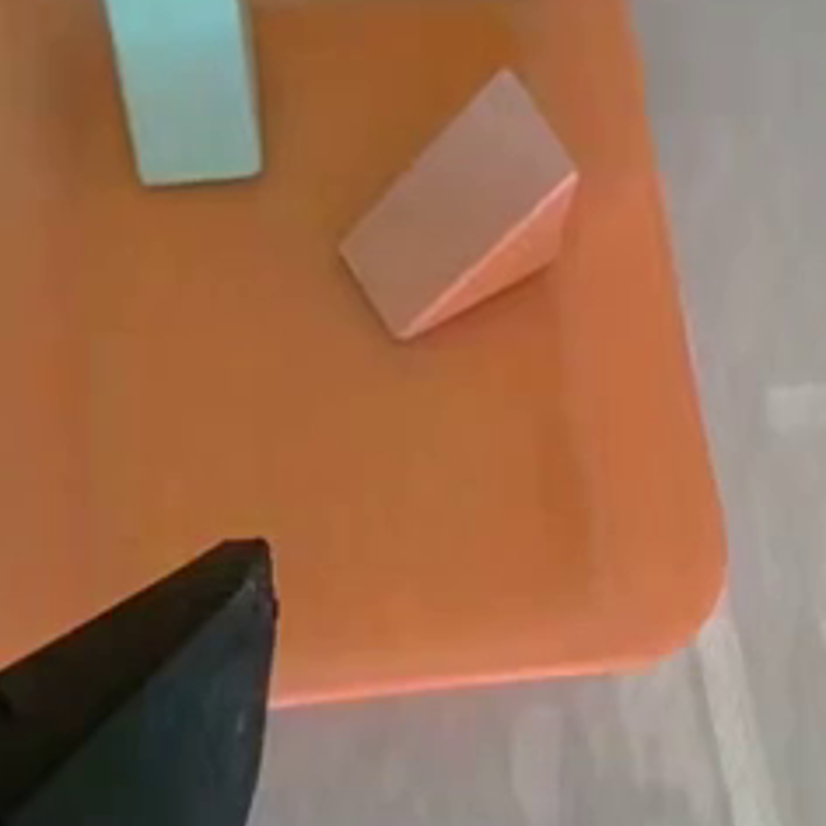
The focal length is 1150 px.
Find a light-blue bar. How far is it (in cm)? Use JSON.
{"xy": [180, 47], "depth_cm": 25.1}
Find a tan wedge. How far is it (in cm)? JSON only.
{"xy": [467, 211], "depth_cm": 24.5}
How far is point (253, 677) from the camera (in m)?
0.097
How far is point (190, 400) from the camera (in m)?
0.255
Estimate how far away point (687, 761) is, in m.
0.237
